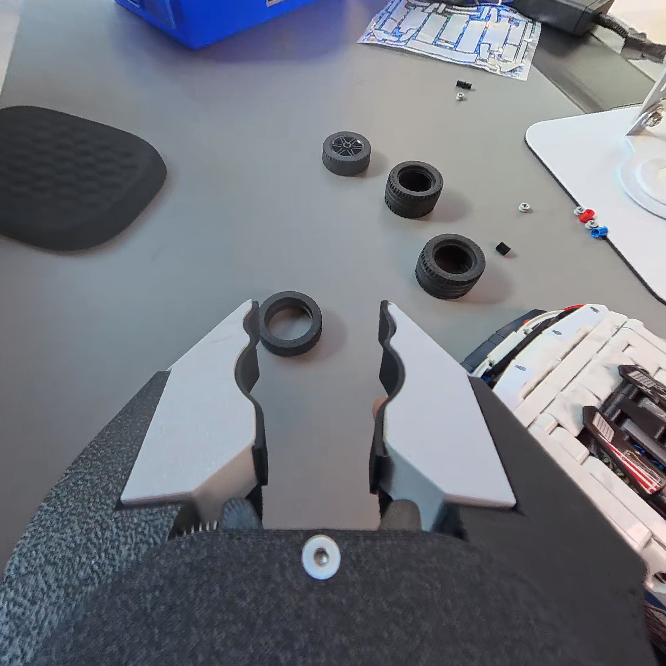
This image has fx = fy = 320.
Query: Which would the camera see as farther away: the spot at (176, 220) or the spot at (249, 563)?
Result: The spot at (176, 220).
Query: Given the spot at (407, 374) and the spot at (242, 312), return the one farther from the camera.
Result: The spot at (242, 312).
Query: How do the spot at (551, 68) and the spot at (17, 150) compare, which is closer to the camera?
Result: The spot at (17, 150).
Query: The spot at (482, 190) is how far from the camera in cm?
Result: 28.4cm.
